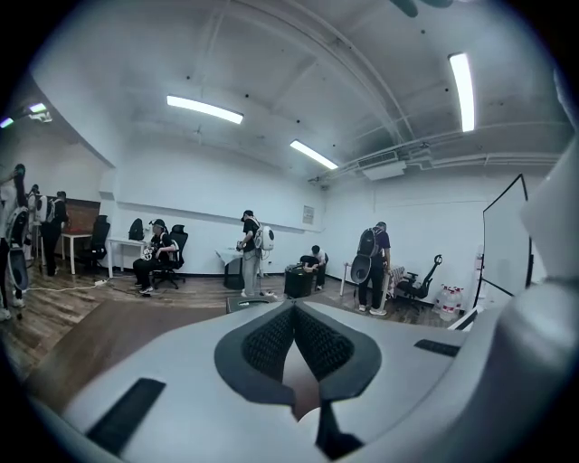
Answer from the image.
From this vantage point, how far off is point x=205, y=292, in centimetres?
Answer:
About 230.0 centimetres.
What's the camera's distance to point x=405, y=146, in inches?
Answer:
Approximately 87.7 inches.
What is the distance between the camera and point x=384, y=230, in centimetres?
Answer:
Maybe 235.2 centimetres.
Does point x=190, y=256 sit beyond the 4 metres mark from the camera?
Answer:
nope
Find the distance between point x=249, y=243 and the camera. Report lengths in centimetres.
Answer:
About 229.5 centimetres.
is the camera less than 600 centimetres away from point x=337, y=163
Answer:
yep
